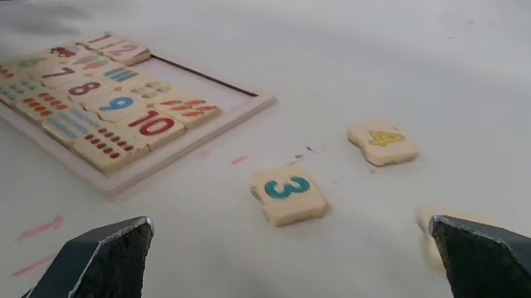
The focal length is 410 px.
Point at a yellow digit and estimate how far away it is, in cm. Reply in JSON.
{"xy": [382, 137], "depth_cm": 22.3}
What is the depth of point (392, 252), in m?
0.165
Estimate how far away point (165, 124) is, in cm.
23.7
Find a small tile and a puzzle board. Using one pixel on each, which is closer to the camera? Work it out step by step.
Small tile: pixel (288, 191), depth ≈ 19.0 cm
Puzzle board: pixel (39, 108), depth ≈ 25.6 cm
Depths: 19.0 < 25.6
Closer: small tile
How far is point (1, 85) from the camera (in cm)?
28.6
